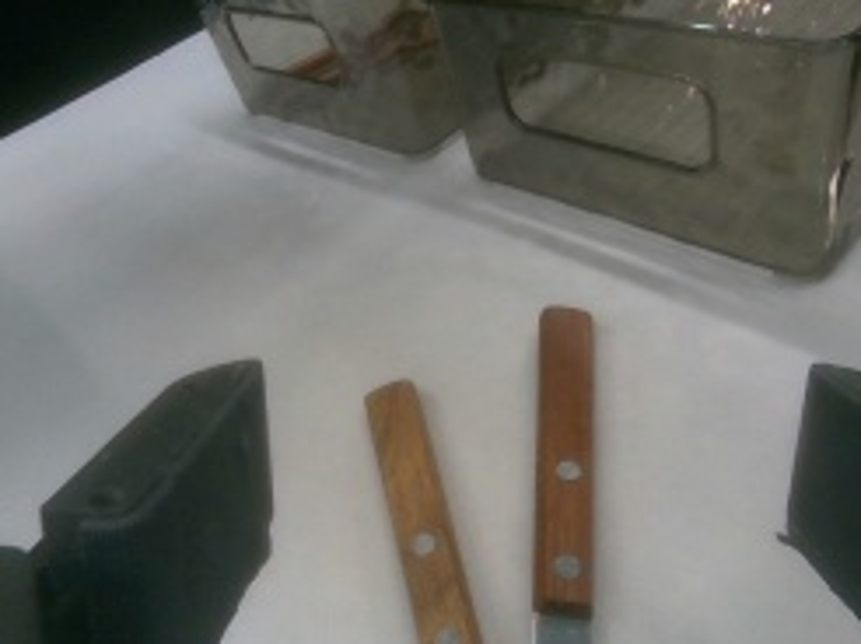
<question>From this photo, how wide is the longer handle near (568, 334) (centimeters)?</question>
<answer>Somewhere near 1.4 cm.</answer>
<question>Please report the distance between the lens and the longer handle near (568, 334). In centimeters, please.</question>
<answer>22.6 cm or so.</answer>
